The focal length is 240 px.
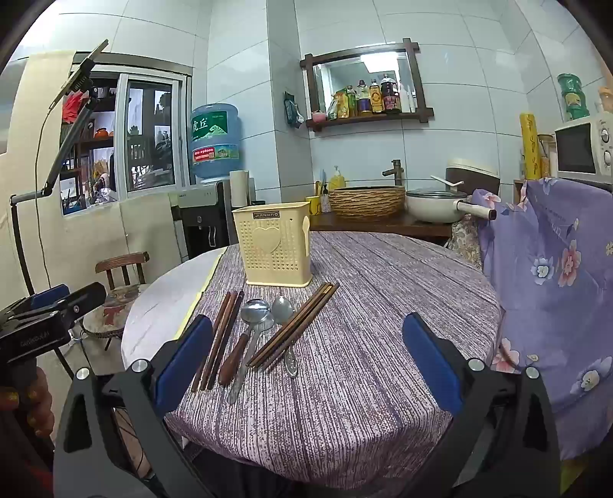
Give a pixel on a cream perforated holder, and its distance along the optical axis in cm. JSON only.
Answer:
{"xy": [274, 245], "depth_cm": 43.5}

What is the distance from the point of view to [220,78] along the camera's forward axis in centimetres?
110.4

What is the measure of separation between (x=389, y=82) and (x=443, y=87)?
338 mm

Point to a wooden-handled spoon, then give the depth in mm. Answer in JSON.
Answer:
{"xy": [245, 337], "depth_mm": 296}

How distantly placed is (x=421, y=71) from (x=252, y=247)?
1.41 metres

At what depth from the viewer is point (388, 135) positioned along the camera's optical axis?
3.935 ft

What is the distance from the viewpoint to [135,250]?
0.91 m

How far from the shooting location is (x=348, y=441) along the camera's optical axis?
14.4 centimetres

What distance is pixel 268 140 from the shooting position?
43.41 inches

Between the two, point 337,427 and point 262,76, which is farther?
point 262,76

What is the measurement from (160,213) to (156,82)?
77.2cm

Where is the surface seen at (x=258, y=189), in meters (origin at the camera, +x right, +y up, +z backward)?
(-0.253, 0.310, -1.212)

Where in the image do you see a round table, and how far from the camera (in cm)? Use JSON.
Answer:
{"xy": [345, 383], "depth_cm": 21.1}

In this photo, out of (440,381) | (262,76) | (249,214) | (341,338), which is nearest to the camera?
(440,381)

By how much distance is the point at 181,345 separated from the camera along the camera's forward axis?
7.7 centimetres

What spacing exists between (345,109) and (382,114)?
0.22 metres

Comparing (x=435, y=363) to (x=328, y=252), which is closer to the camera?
(x=435, y=363)

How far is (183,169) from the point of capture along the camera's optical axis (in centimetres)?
117.7

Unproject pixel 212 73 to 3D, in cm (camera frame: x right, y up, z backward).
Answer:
(-59.8, 111.9, -111.7)

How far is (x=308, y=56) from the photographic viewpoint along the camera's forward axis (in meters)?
1.19
